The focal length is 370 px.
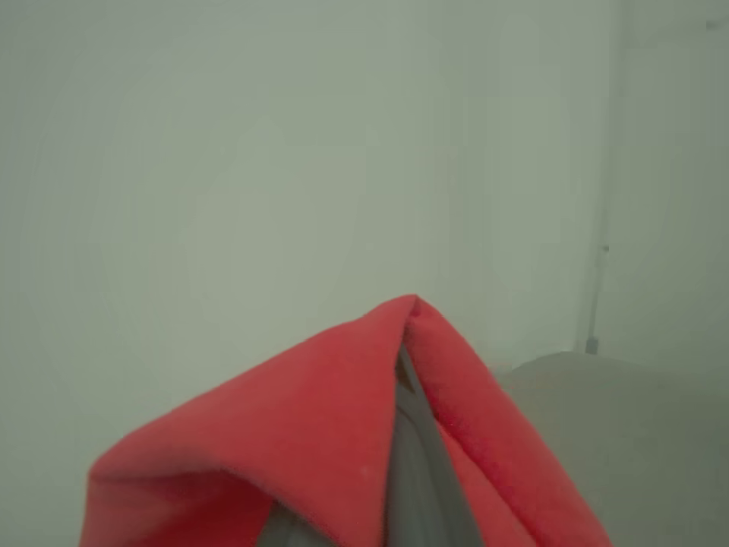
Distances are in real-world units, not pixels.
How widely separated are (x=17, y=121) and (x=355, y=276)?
0.42 metres

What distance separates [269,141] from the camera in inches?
17.72

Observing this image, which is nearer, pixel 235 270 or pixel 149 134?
pixel 149 134

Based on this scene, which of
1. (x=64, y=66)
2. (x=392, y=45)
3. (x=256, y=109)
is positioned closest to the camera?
(x=64, y=66)

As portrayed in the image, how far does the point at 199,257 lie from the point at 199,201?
0.215 ft

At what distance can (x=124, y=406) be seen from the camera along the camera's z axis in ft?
1.34

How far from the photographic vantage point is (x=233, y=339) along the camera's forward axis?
1.623 feet

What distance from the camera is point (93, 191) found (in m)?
0.35

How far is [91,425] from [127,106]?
33.3 centimetres

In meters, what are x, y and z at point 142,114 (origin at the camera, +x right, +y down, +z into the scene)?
(-0.211, -0.150, 0.361)

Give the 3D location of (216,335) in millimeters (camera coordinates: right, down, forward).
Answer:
(-193, 80, 478)

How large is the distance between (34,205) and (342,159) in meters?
0.34

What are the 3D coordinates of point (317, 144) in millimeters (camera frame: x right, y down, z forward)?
(-61, -164, 489)

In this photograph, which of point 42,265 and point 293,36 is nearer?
point 42,265

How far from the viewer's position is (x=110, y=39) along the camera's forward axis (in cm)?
34.1

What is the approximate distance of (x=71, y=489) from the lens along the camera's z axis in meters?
0.39

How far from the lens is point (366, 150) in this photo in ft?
1.78

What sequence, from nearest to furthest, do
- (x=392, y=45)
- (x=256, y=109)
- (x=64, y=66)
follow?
1. (x=64, y=66)
2. (x=256, y=109)
3. (x=392, y=45)

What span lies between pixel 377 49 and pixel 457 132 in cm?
19.6

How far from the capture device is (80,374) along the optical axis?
37.9 centimetres

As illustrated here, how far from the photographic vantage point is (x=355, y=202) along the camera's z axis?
0.55 m

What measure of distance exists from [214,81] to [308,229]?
0.20 meters

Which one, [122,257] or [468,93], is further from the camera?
[468,93]
